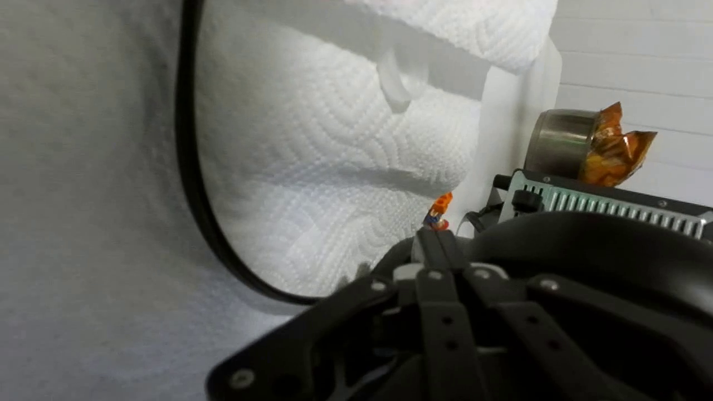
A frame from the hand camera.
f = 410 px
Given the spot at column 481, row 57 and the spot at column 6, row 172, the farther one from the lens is the spot at column 481, row 57.
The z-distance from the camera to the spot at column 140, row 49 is 95 mm.
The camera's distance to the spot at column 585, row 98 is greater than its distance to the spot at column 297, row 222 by 951 mm.
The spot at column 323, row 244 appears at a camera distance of 178 mm.
